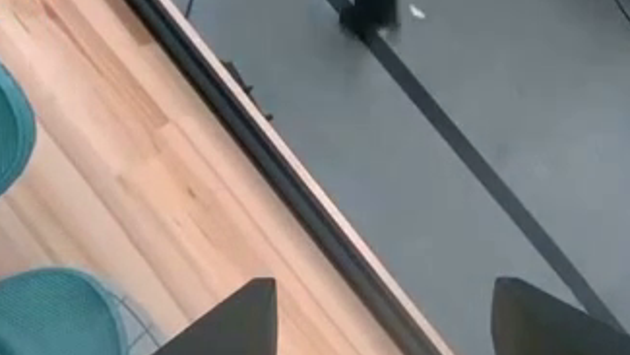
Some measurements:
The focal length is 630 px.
Which is closer: the point at (315, 216), the point at (565, 200)? Format: JSON
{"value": "point at (315, 216)"}
which of the point at (501, 45) and the point at (216, 235) does the camera see from farther away
Format: JSON
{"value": "point at (501, 45)"}
Determine whether the point at (287, 288) is located at a distance greater than 70cm from the camera. Format: JSON
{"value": false}
Is the camera more than 80cm away from the point at (508, 74)? Format: JSON
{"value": true}
Along the viewing direction, how far away is the point at (607, 206)? (Unit: cm) Format: JSON
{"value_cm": 197}
